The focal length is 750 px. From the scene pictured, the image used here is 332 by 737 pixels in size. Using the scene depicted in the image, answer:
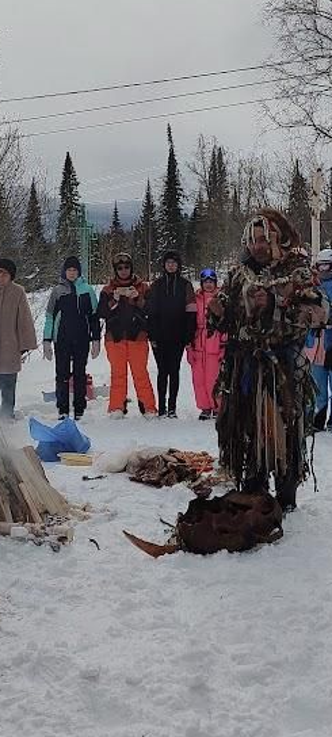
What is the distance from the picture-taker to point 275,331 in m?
4.54

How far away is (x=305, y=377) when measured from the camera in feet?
15.4

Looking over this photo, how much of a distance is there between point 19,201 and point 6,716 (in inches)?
759

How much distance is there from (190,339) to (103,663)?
5918mm

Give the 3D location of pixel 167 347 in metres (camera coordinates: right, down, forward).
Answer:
(0.02, -0.25, 8.67)

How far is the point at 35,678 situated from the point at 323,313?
105 inches

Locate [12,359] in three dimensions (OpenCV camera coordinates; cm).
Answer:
(-158, -10, 772)

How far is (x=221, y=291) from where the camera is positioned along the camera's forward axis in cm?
470

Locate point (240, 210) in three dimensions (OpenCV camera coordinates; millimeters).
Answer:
(5088, -10808, 50477)

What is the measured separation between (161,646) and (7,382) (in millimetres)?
5051

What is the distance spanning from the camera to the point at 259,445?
4.56m

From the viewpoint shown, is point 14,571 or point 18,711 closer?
point 18,711

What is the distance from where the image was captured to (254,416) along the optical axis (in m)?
4.59

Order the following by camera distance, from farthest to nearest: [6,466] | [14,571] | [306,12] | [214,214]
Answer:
1. [214,214]
2. [306,12]
3. [6,466]
4. [14,571]

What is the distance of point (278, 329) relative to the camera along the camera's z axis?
4.55 m

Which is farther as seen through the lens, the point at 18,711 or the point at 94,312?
the point at 94,312

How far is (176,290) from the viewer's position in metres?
8.66

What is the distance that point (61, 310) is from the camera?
8.86 meters

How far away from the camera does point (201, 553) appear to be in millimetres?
4251

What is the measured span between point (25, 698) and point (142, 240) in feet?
219

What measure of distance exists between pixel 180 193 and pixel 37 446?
165 feet

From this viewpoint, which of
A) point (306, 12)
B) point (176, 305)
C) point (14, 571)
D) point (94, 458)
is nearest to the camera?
point (14, 571)

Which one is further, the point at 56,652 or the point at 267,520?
the point at 267,520
